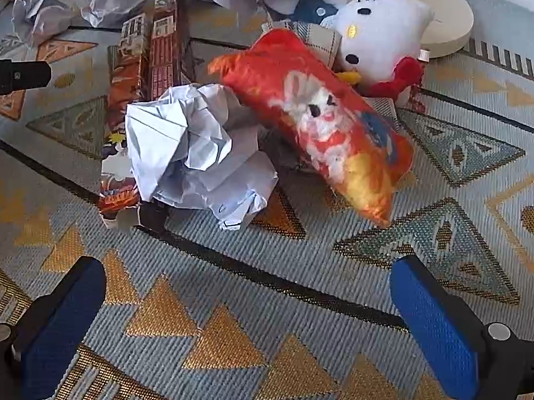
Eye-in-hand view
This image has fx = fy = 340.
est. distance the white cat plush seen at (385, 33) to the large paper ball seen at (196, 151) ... 0.101 meters.
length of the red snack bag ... 0.067 meters.
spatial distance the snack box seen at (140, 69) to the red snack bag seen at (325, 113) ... 0.109 meters.
